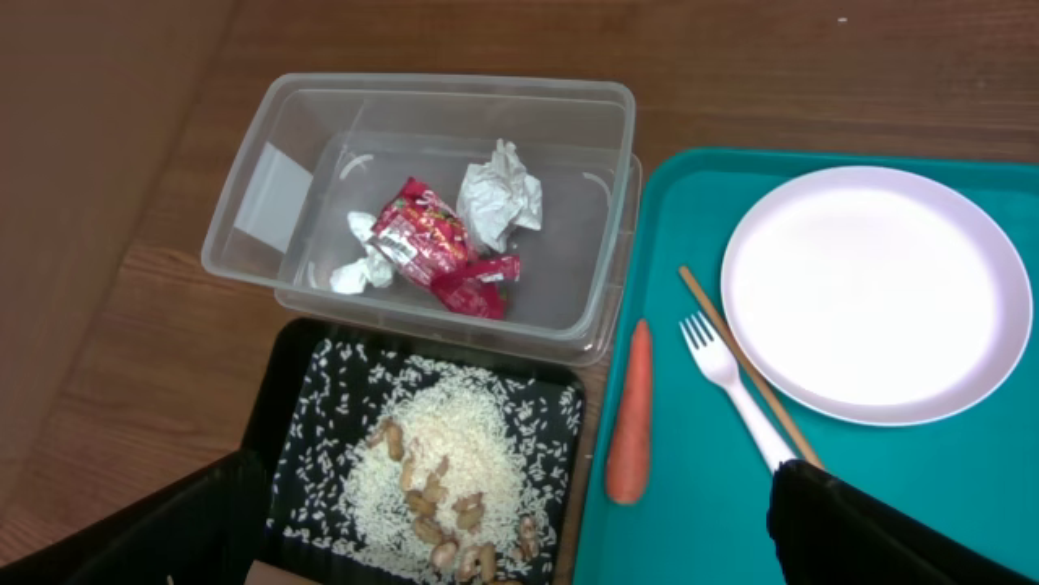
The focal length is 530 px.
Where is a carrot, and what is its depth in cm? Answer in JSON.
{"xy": [633, 429], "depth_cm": 36.6}
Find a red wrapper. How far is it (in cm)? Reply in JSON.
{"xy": [419, 238], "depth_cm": 42.6}
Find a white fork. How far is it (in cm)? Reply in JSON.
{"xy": [711, 356], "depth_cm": 38.2}
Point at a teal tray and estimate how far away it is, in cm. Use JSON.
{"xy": [950, 470], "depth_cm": 33.3}
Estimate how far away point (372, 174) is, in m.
0.50
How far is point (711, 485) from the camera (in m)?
0.36
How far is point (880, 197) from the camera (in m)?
0.38
